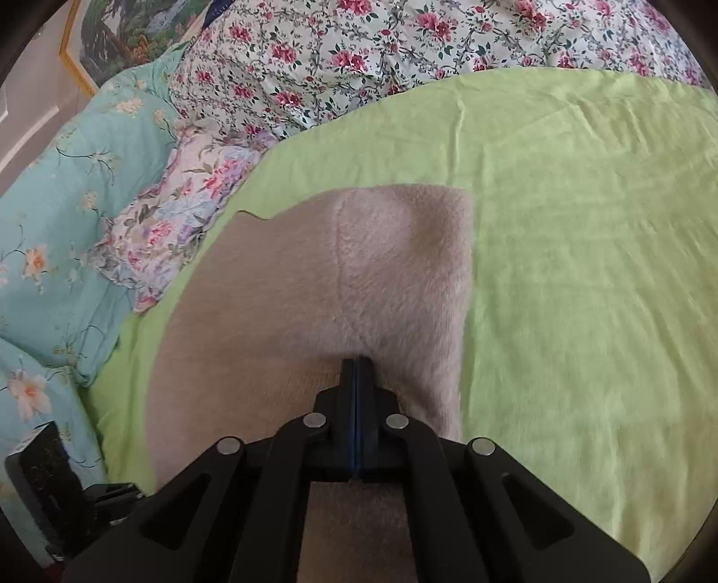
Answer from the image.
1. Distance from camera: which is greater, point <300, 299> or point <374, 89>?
Point <374, 89>.
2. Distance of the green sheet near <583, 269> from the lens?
0.13 m.
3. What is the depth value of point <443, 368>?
0.09 m.
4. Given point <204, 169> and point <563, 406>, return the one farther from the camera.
Point <204, 169>.
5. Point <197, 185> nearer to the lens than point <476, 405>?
No.
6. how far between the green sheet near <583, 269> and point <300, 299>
0.17 m.
